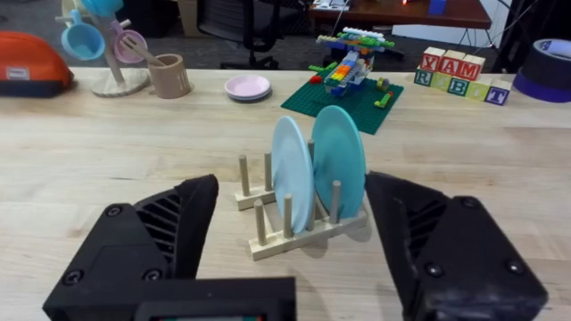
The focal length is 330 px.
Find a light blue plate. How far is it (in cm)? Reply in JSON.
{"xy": [292, 174], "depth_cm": 31.4}
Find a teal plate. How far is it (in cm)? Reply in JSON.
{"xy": [339, 162], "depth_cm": 31.9}
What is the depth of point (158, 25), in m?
3.03
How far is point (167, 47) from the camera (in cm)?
293.8
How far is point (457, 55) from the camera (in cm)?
54.5
